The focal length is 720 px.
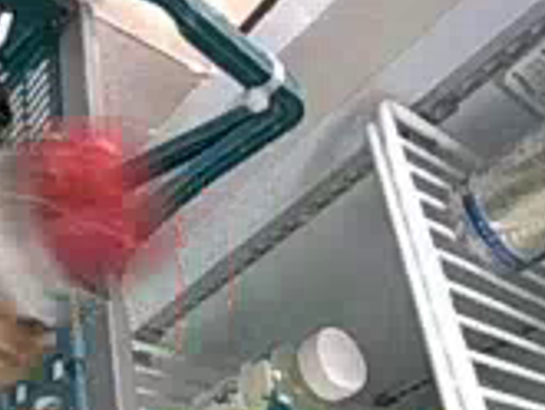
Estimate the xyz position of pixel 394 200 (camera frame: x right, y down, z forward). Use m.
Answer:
(0.055, -0.002, 0.329)

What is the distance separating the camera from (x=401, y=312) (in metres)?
0.555

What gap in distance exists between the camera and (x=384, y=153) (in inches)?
13.73

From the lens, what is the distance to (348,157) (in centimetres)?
42.0

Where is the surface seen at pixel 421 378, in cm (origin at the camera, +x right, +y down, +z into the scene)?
(13.4, 15.7, 64.0)

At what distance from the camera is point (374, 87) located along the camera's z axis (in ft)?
1.260

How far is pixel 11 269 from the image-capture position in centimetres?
15.0

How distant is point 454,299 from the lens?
338 mm

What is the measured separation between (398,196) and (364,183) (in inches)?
4.16

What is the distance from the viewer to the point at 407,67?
1.240 ft

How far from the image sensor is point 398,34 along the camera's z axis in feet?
1.191

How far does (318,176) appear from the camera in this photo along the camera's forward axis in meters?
0.431

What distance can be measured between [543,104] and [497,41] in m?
0.059

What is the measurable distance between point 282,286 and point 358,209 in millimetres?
89

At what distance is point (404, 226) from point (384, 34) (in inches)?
4.00

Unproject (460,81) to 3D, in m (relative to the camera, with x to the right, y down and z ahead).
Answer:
(0.099, -0.064, 0.387)

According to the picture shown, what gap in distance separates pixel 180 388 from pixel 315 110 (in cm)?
26.1

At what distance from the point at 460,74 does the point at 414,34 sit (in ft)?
0.123
